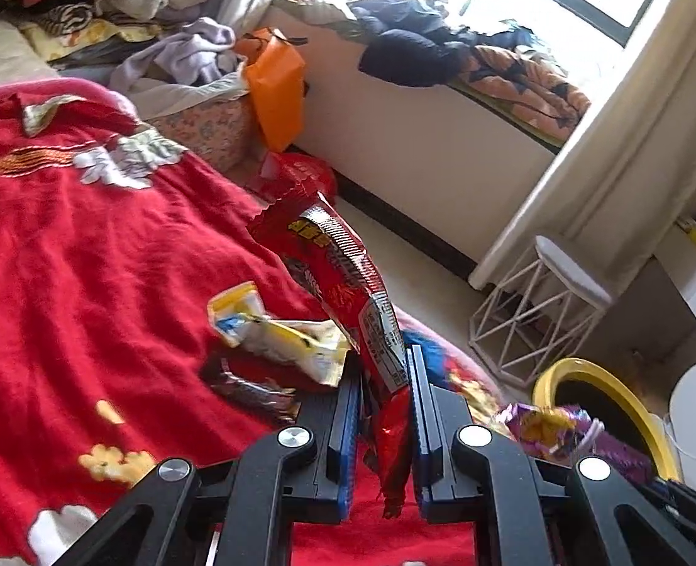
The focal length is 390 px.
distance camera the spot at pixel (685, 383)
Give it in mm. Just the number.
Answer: 613
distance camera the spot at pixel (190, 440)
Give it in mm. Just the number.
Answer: 202
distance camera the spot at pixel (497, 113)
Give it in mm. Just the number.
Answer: 1228
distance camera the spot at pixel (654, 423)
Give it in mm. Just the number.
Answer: 397
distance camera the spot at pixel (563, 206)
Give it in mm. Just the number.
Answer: 1128
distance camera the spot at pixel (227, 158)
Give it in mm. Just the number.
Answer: 1350
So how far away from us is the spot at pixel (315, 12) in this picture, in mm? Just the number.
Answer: 1338
